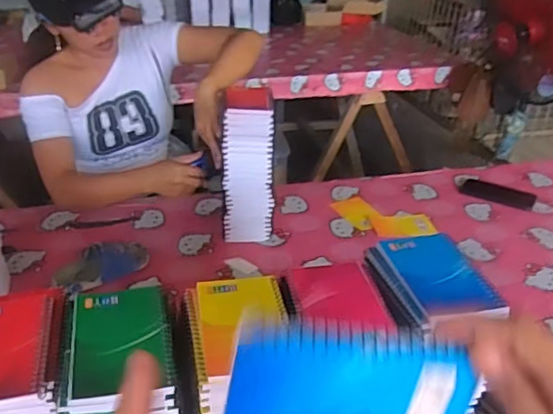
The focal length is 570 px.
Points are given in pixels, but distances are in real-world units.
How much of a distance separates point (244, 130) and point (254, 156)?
0.055m

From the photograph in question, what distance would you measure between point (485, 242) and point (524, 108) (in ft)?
4.143

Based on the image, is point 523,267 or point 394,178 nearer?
point 523,267

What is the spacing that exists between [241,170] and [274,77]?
1433 mm

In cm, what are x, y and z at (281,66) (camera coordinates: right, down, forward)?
(2.1, -62.9, 254.9)

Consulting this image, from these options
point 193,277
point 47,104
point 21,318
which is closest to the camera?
point 21,318

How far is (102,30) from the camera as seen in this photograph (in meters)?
1.228

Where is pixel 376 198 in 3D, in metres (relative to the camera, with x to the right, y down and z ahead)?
(0.239, -0.020, 1.350)

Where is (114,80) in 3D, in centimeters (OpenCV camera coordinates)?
(-38.1, -29.6, 134.0)

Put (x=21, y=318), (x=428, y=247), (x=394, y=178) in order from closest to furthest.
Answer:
1. (x=21, y=318)
2. (x=428, y=247)
3. (x=394, y=178)

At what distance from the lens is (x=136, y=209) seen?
1.278 m

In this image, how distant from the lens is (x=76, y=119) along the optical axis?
4.268 ft

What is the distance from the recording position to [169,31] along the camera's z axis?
137.1 cm

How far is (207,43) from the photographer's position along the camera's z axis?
137.5 centimetres

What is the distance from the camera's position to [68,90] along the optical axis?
4.555ft

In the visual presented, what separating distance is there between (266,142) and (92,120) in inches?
19.24

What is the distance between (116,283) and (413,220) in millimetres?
636

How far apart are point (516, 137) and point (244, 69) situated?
157.7cm

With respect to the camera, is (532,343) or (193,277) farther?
(193,277)

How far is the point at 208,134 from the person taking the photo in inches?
44.47

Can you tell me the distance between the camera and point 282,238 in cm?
118.9

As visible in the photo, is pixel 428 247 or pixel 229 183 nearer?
pixel 428 247

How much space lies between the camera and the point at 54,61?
1.398 metres
